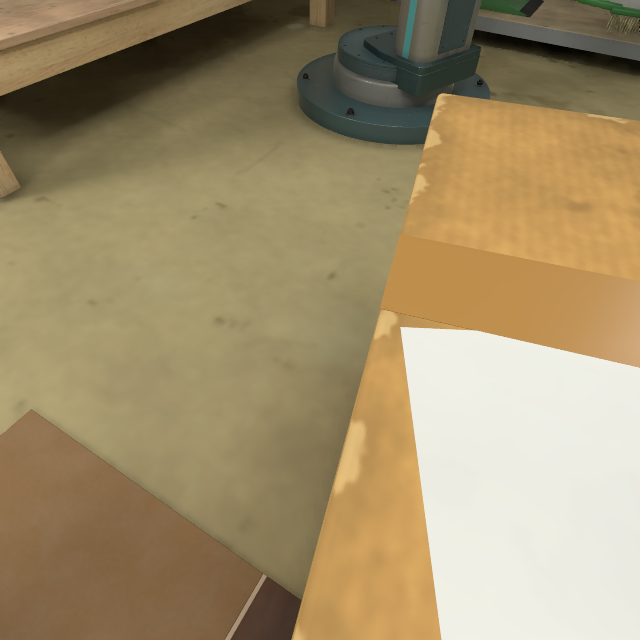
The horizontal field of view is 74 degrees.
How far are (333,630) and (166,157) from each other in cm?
106.5

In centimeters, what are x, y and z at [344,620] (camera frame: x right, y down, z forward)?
(0.6, 7.4, 10.5)

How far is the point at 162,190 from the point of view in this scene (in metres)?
0.91

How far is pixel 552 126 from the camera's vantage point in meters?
0.28

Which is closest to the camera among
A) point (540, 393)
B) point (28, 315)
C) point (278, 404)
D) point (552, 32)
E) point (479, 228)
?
point (540, 393)

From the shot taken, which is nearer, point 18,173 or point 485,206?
point 485,206

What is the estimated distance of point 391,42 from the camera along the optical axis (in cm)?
108.4

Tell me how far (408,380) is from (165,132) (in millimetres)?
1128

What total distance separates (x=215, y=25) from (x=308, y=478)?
1759mm

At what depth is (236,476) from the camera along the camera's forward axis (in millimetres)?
520

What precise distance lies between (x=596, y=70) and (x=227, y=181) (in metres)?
1.33

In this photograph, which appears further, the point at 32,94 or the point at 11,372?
the point at 32,94

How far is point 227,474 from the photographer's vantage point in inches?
20.52

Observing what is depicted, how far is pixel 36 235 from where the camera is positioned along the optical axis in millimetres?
803

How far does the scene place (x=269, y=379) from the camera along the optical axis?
61.0cm

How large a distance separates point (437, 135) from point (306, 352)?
420 mm

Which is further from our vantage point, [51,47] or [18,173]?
[18,173]

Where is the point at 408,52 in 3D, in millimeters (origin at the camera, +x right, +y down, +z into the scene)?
(208, -630, 1001)

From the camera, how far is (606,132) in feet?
0.91

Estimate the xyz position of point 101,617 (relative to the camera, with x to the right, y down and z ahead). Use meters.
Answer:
(-0.217, 0.296, 0.423)

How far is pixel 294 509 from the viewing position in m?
0.50

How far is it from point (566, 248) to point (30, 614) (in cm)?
56.5

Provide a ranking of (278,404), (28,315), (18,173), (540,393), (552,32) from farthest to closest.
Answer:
(552,32) → (18,173) → (28,315) → (278,404) → (540,393)
